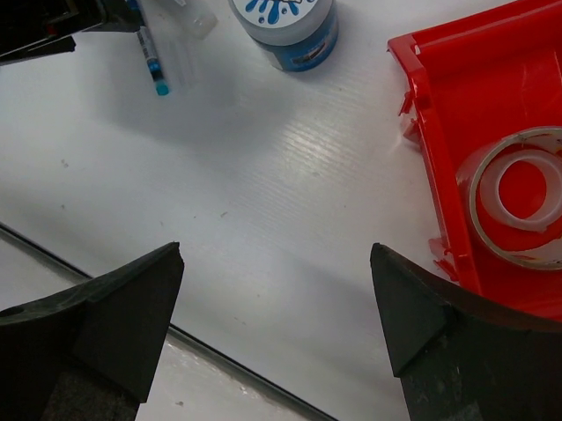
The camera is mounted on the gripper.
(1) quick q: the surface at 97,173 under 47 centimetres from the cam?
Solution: yes
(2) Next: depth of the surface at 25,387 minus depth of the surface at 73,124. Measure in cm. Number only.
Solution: -25.2
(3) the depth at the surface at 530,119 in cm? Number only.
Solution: 23.4
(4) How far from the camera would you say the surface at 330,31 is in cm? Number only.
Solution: 23.5
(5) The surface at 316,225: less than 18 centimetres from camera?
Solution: no
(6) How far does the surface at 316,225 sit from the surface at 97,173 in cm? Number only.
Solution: 20.4
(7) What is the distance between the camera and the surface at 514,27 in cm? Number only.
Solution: 20.0
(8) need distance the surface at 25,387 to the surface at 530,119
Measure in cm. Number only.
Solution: 29.5
